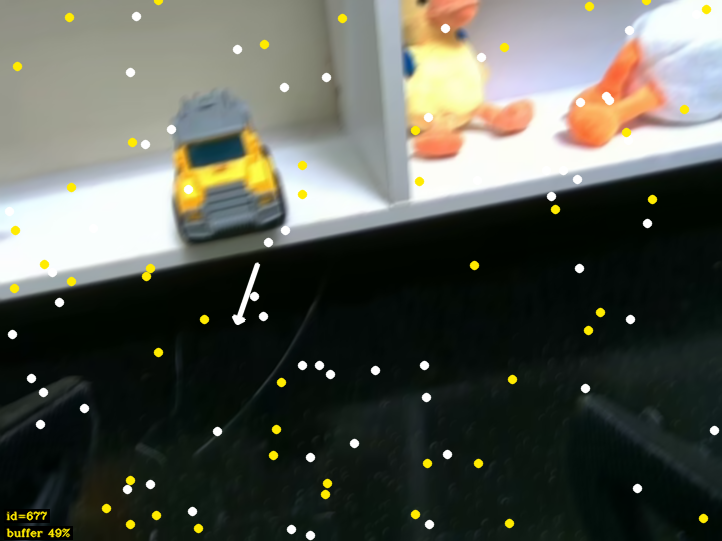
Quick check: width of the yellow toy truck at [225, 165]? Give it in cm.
The breadth of the yellow toy truck at [225, 165] is about 5.3 centimetres.
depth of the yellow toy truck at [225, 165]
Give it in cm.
The image puts the yellow toy truck at [225, 165] at a depth of 27.6 centimetres.
